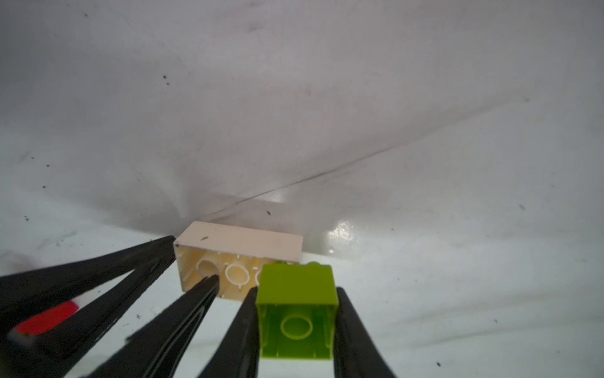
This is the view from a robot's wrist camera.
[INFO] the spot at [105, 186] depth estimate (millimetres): 127
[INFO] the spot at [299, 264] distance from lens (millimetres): 101
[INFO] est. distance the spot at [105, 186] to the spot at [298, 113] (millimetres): 123
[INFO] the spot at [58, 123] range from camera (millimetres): 116
